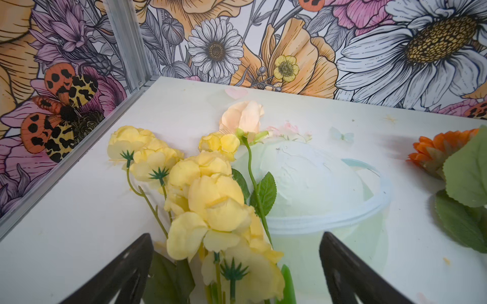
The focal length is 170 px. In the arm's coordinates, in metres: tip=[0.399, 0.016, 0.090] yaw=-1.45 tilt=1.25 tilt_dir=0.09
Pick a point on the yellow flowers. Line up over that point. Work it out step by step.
Yellow flowers: pixel (211, 200)
Where the gripper would land: (235, 257)
Error right in the image ~ -0.018 m
Error up in the image ~ 0.021 m
Image right, in the arm's axes = (cos(yaw), sin(yaw)) = (cos(-1.45), sin(-1.45)) = (0.121, -0.993)
Image up, in the arm's axes = (-sin(yaw), cos(yaw)) = (0.993, 0.121)
Move = error right * image right + error up * image up = -0.018 * (0.121, -0.993) + 0.021 * (0.993, 0.121) = (0.019, 0.020) m
New position = tip + move = (0.399, 0.016) + (0.019, 0.020) = (0.418, 0.036) m
Length of the move = sqrt(0.019**2 + 0.020**2) = 0.028 m
Lined up already (within 0.02 m)? 0.028 >= 0.02, so no
